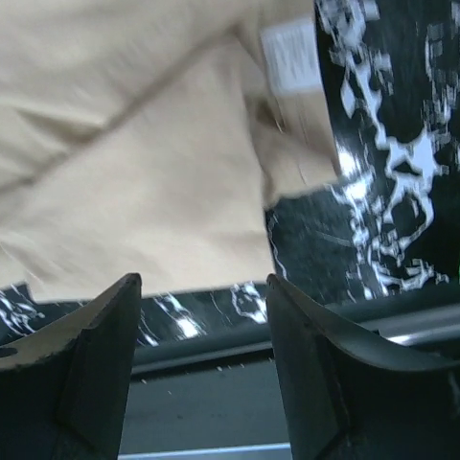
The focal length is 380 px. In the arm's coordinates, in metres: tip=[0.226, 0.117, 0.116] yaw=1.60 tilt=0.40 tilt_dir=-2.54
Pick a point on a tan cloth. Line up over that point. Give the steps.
Tan cloth: pixel (81, 153)
Where the gripper would land: (233, 198)
Error right in the image ~ -0.099 m
Error up in the image ~ 0.016 m
Image right, in the arm's axes = (cos(yaw), sin(yaw)) = (cos(1.60), sin(1.60)) = (-0.029, 1.000)
Image up, in the arm's axes = (-sin(yaw), cos(yaw)) = (-1.000, -0.029)
Move = error right * image right + error up * image up = -0.099 * (-0.029, 1.000) + 0.016 * (-1.000, -0.029) = (-0.013, -0.099) m
Goal = tip + move = (0.226, 0.117) + (-0.013, -0.099) = (0.213, 0.018) m
Distance to move = sqrt((-0.013)**2 + (-0.099)**2) = 0.100 m
Lined up before the move (within 0.02 m)? 0.100 >= 0.02, so no
